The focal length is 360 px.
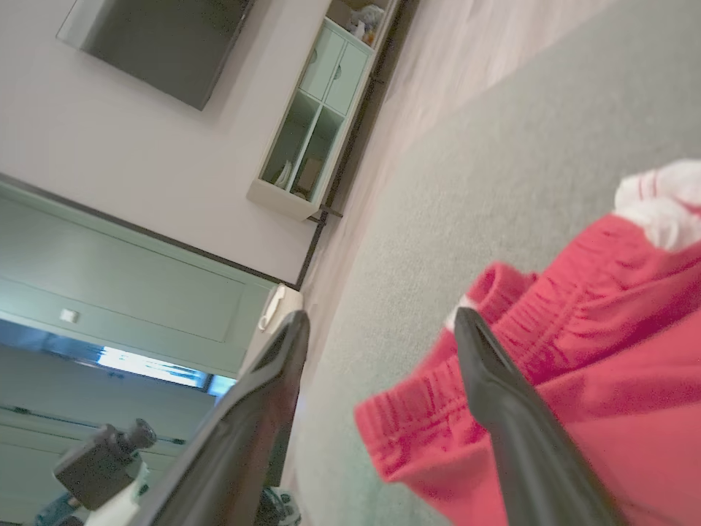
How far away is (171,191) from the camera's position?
2130 mm

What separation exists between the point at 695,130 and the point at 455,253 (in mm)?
149

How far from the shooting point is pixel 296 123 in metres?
2.083

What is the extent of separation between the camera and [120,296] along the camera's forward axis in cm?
236.3

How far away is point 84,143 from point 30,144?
248 mm

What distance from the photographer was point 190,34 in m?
2.111

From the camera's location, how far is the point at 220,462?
0.062 m

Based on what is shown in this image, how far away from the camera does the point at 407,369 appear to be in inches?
10.29

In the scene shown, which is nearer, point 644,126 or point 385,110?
point 644,126

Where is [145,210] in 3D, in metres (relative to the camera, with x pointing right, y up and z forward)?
(-1.130, 0.285, 2.094)

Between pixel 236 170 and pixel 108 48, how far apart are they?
2.769 feet

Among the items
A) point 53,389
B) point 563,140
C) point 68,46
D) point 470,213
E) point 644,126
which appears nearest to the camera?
point 644,126

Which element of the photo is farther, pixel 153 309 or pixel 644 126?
pixel 153 309

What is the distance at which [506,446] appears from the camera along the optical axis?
67 millimetres

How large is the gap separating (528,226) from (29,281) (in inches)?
109.15

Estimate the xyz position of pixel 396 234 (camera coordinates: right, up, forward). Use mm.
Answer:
(51, 31, 391)

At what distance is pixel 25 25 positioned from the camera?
193.7 cm

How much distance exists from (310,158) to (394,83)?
0.657 m

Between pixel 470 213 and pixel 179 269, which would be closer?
pixel 470 213

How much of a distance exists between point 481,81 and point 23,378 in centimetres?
305.1

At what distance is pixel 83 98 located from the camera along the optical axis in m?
2.013

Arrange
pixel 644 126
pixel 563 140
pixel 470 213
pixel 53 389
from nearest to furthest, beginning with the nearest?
pixel 644 126 → pixel 563 140 → pixel 470 213 → pixel 53 389

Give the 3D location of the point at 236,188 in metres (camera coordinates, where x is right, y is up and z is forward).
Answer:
(-0.672, 0.434, 2.227)
